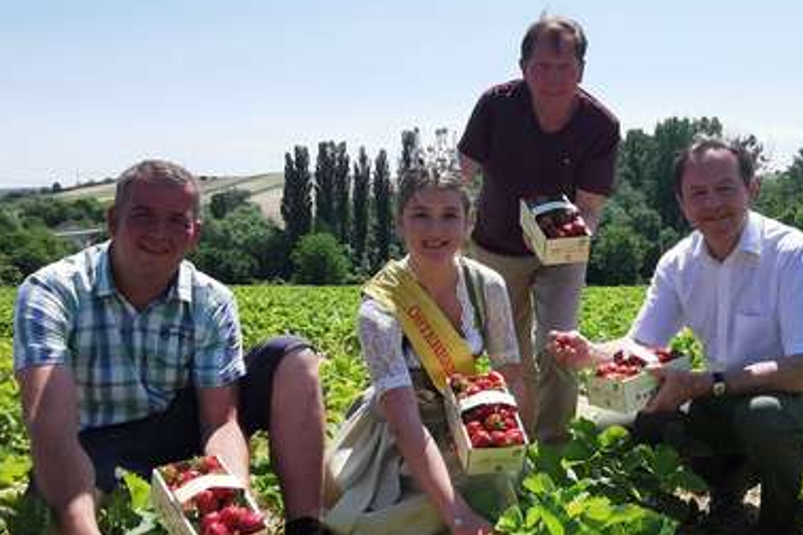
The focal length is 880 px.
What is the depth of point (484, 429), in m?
2.812
